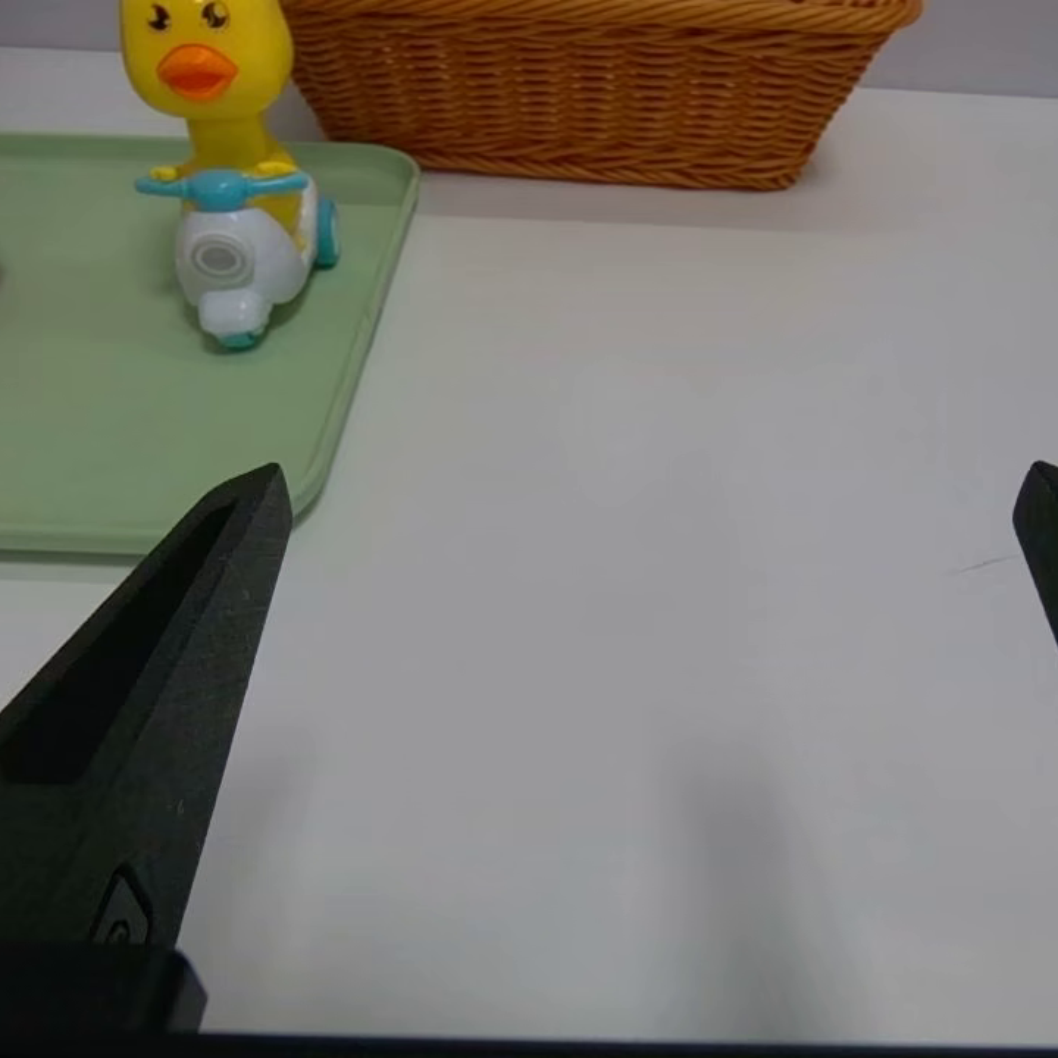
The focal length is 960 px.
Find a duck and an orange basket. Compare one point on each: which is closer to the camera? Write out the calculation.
Duck: pixel (203, 46), depth ≈ 28.1 cm
Orange basket: pixel (681, 93), depth ≈ 40.6 cm
Compare the depths: 28.1 < 40.6
Closer: duck
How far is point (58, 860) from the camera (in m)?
0.07
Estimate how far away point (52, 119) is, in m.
0.49
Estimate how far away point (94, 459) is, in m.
0.29
